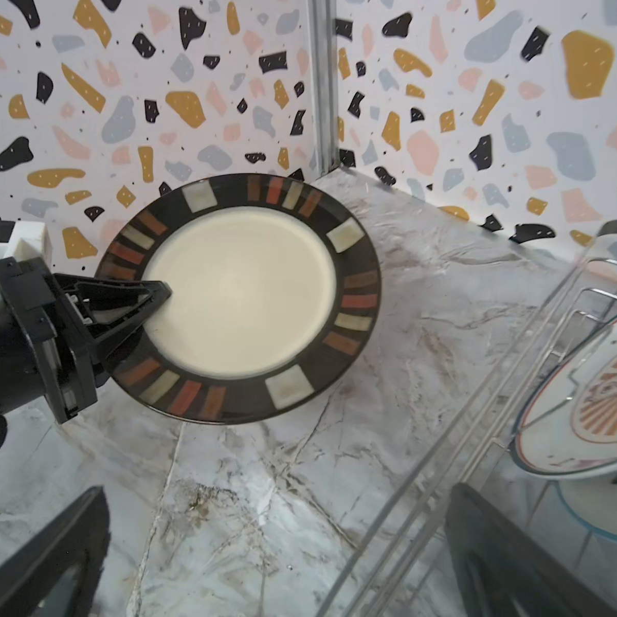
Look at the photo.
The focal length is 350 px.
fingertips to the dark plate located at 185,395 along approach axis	11.9 cm
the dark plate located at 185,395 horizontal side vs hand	left
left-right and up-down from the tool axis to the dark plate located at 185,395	6.0 cm to the left and 6.6 cm down
